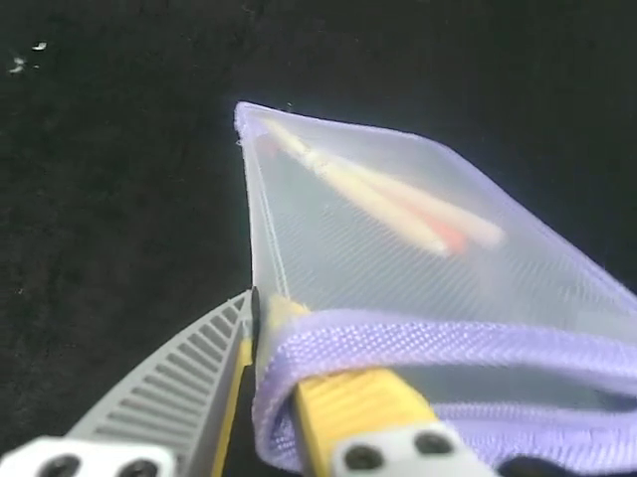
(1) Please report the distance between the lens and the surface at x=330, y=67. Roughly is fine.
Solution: 28 centimeters
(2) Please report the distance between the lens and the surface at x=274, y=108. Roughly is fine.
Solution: 28 centimeters
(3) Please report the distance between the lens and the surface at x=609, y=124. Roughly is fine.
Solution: 32 centimeters
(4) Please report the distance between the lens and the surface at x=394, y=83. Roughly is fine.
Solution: 29 centimeters
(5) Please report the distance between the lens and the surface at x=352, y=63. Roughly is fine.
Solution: 29 centimeters
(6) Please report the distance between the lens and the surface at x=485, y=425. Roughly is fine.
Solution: 13 centimeters
